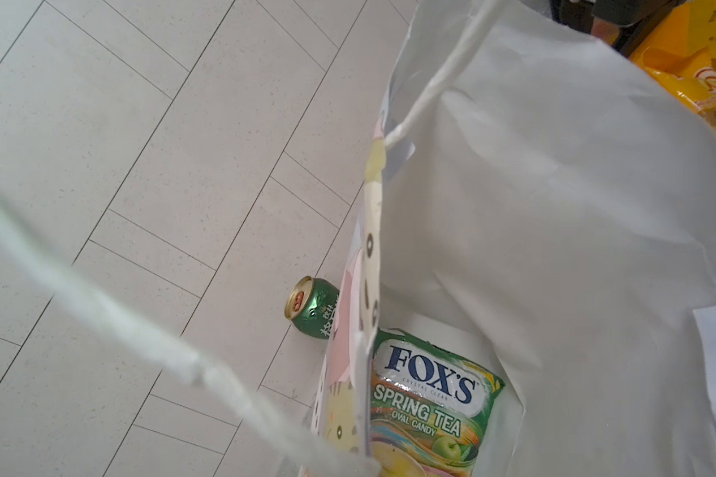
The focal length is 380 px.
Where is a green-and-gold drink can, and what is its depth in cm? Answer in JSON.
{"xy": [311, 302], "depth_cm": 42.0}
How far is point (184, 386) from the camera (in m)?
0.476
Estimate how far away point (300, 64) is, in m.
0.506
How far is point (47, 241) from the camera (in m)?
0.397
